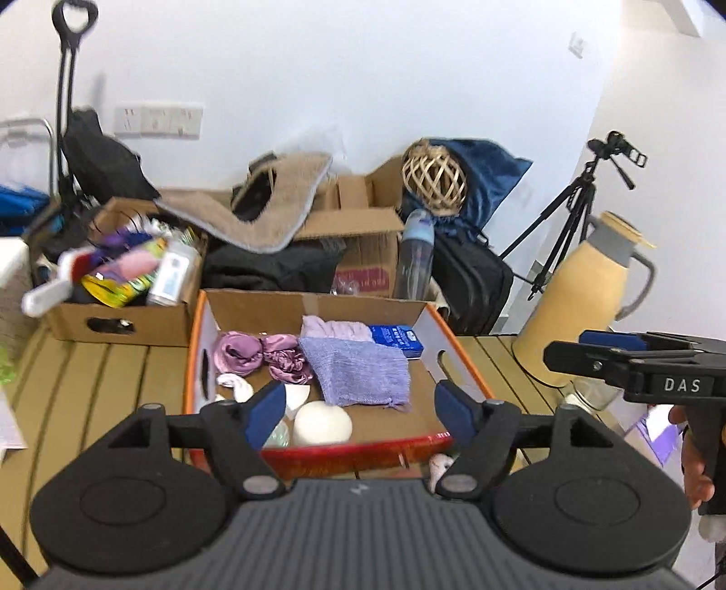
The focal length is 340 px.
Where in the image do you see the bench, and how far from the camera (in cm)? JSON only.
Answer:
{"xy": [91, 377], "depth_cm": 30.6}

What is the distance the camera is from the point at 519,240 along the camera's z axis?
1028 millimetres

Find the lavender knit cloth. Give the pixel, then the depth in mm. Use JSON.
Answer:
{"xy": [359, 375], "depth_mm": 384}

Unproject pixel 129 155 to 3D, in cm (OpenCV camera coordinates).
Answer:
(-52.0, -33.2, 57.7)

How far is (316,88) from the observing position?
0.766 m

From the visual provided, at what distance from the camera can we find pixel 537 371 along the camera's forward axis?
533 millimetres

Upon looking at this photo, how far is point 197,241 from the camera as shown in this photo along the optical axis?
52.2 centimetres

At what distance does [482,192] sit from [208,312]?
76.1 centimetres

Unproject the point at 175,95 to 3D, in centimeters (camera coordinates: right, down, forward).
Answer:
(-48.1, -53.9, 65.9)

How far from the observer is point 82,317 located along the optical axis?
0.317 m

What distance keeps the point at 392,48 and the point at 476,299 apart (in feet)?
2.377

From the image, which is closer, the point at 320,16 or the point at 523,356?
the point at 523,356

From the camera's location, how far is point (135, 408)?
301 mm

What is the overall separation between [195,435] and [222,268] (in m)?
0.441

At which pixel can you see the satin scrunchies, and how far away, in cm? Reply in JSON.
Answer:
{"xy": [263, 356], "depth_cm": 38.9}

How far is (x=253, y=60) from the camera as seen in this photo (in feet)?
2.202

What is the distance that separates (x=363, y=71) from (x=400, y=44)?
0.140 metres

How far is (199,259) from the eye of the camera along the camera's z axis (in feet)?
1.475

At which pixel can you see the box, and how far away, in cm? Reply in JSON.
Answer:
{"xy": [463, 366], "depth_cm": 42.4}

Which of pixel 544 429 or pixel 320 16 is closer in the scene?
pixel 544 429

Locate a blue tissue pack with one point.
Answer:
(397,338)

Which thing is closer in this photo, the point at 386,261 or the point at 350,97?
the point at 386,261

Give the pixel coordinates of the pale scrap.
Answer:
(438, 465)
